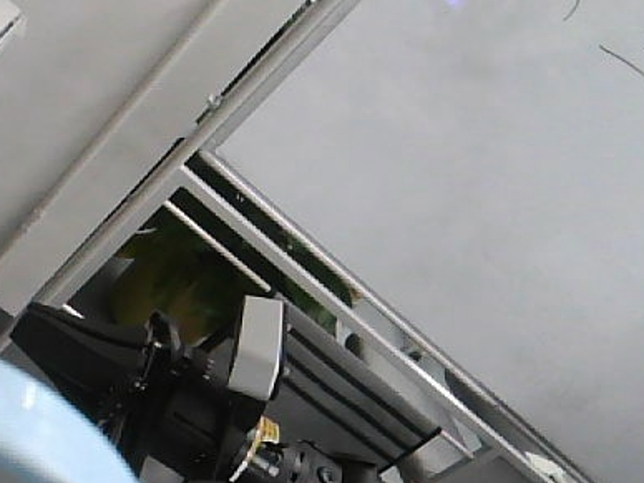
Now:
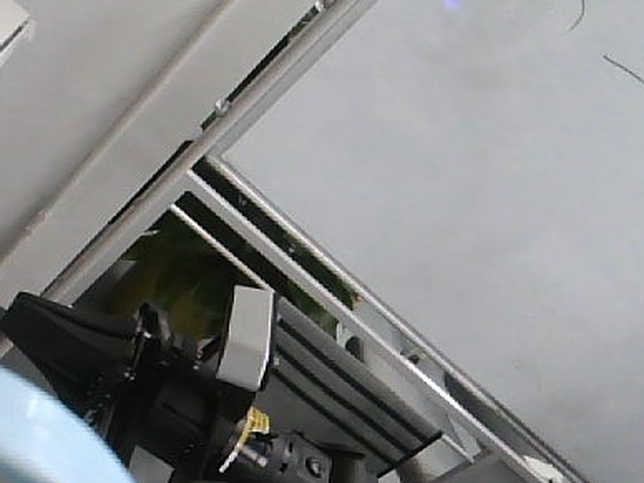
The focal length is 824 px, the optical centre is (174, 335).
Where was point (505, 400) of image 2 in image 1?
[505, 396]
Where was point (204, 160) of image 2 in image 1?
[198, 155]
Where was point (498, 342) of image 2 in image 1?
[497, 337]
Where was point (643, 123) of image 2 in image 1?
[641, 113]
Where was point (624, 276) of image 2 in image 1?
[624, 269]
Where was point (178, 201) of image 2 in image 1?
[172, 197]
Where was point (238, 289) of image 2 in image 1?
moved
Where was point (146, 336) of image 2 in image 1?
moved
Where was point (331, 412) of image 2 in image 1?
[328, 409]
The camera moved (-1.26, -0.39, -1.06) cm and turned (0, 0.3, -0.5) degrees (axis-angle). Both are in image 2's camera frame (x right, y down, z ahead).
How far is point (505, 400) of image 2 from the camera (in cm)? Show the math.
In image 1: (505, 396)
Lens distortion: small
Corrected for the turn = (505, 396) rotated by (0, -0.3, 0.5) degrees = (499, 399)
Shift in x = 499 - 505 = -6 px, too small to triangulate
Estimated depth: about 121.0 cm
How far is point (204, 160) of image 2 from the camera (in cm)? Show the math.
In image 1: (198, 155)
Lens distortion: small
Corrected for the turn = (198, 155) rotated by (0, -0.3, 0.5) degrees = (195, 155)
Shift in x = 195 - 204 = -9 px, too small to triangulate
Estimated depth: about 108.4 cm
